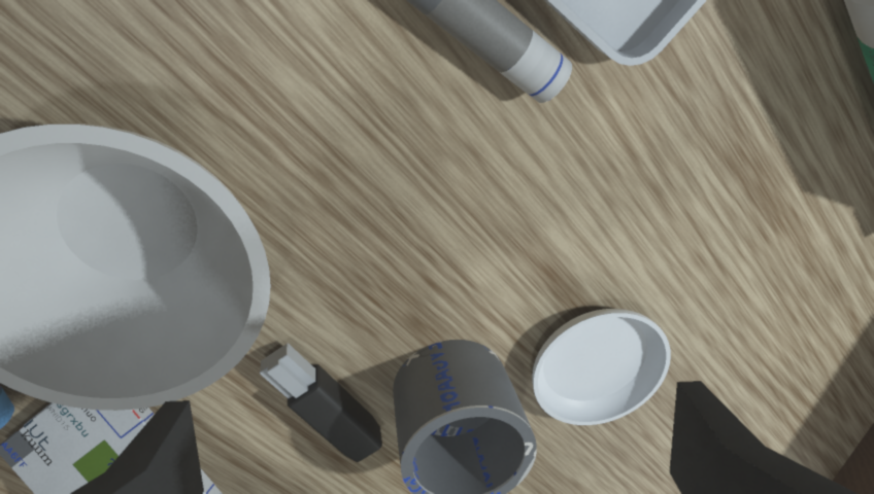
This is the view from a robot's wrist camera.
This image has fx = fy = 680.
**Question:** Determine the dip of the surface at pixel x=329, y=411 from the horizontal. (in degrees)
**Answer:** 1

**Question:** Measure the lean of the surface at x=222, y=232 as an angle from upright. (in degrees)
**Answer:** 32

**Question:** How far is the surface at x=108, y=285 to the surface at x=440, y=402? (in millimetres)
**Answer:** 108

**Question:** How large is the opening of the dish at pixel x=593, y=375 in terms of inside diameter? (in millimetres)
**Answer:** 49

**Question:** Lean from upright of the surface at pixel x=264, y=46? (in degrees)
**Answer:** 90

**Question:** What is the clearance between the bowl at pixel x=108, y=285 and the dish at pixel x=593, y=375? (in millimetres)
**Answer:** 103

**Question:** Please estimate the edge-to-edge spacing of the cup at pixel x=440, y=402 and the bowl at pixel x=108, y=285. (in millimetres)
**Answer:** 59

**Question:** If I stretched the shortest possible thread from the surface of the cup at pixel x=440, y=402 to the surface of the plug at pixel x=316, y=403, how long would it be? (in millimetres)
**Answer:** 8

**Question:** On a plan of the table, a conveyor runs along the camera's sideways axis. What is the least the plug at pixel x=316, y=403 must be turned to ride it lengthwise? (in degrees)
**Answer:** 57

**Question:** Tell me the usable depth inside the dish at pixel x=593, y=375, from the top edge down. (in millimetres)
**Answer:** 7

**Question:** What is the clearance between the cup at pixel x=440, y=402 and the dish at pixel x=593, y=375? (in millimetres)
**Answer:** 8

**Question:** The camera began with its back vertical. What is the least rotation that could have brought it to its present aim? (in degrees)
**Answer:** 59

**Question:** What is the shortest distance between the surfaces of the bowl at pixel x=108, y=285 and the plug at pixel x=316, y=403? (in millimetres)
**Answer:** 27

